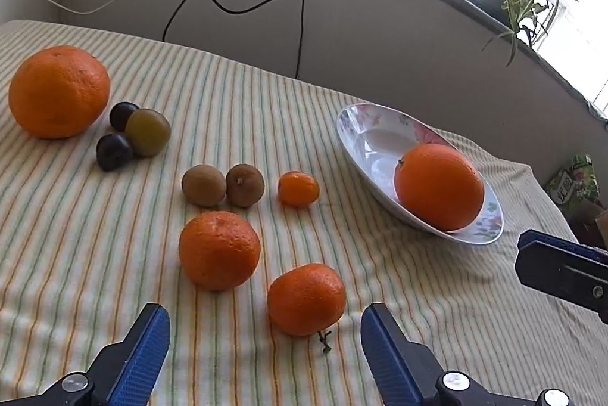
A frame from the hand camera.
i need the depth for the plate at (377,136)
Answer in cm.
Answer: 33.5 cm.
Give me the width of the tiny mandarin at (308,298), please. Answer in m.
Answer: 0.038 m.
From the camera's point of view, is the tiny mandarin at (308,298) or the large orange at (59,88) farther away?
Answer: The large orange.
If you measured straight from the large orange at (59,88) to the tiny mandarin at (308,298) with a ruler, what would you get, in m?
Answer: 0.187 m.
